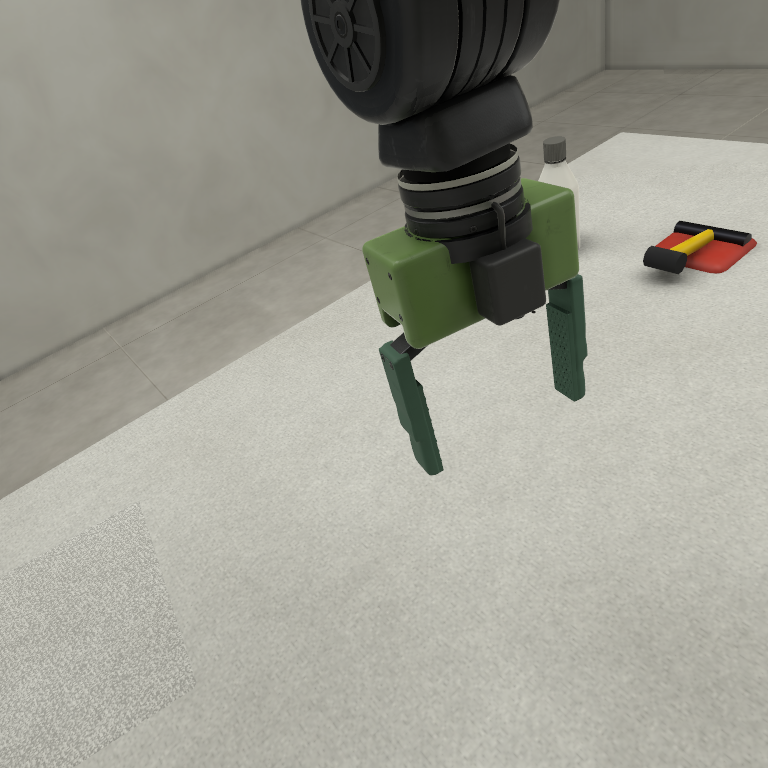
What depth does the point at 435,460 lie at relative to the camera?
372 mm

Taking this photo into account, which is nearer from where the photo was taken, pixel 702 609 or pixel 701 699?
pixel 701 699

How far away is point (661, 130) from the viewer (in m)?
3.299

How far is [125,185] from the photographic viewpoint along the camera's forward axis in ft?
9.047

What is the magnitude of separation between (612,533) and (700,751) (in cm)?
19.1

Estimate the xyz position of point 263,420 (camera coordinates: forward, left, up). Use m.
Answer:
(0.834, 0.172, -0.052)

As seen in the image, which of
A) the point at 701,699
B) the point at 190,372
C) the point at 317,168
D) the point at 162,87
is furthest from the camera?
the point at 317,168

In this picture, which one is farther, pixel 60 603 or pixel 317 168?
pixel 317 168

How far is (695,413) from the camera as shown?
664 millimetres

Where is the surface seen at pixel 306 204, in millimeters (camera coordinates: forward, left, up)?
(3377, 447, 1036)

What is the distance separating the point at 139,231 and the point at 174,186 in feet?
0.925

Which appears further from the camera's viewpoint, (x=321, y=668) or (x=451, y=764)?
(x=321, y=668)

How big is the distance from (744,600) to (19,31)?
2.978m

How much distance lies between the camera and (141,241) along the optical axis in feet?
9.500

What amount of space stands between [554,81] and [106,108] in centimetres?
311.2

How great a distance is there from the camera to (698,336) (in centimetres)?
76.4

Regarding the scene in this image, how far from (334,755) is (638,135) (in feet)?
4.557

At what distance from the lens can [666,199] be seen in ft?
3.535

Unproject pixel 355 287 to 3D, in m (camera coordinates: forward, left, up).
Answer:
(2.665, 0.130, 0.440)

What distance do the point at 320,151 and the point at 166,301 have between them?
3.959ft

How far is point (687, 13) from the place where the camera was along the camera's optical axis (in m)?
3.876

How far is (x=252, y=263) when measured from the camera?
3143mm

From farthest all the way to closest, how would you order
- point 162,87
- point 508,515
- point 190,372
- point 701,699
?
point 162,87, point 190,372, point 508,515, point 701,699
